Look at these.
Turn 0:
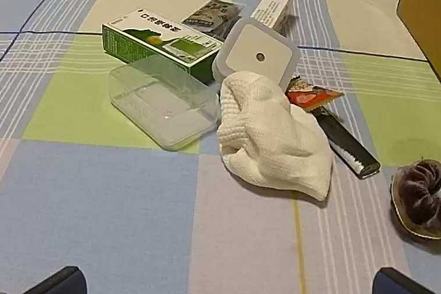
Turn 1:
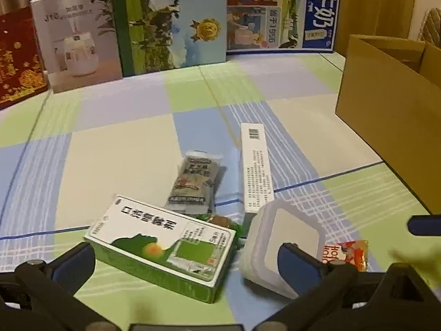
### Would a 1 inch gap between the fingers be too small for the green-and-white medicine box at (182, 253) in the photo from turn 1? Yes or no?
Yes

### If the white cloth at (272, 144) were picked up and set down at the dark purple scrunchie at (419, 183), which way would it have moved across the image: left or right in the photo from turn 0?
Right

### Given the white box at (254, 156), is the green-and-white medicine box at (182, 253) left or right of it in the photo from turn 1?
Left

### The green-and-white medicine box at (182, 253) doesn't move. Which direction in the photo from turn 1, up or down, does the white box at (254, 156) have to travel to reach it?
Down

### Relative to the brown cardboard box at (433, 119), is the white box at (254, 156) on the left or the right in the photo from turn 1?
Left

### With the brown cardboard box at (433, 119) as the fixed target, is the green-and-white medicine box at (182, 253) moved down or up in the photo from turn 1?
Up

